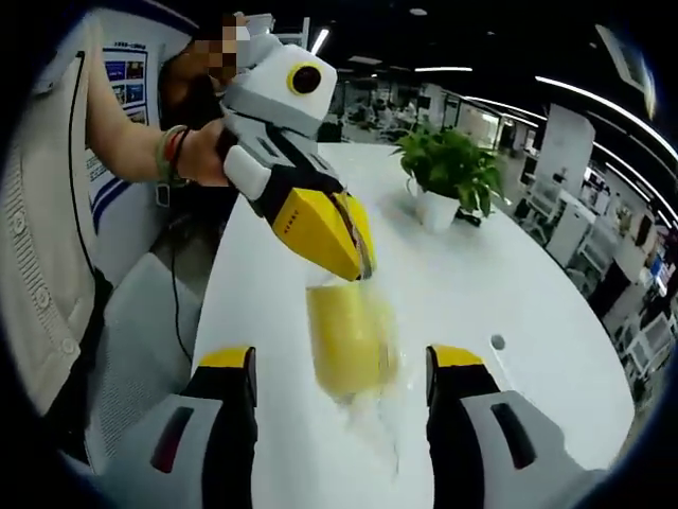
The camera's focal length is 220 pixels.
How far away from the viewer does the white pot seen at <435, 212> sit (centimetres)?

Approx. 64 cm

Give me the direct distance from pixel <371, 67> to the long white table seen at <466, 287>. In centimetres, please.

Approx. 595 cm

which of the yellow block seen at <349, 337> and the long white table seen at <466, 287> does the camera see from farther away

The long white table

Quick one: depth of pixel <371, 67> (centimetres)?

Approx. 415 cm

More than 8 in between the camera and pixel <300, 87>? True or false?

False

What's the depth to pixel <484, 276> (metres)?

Approx. 0.53 m

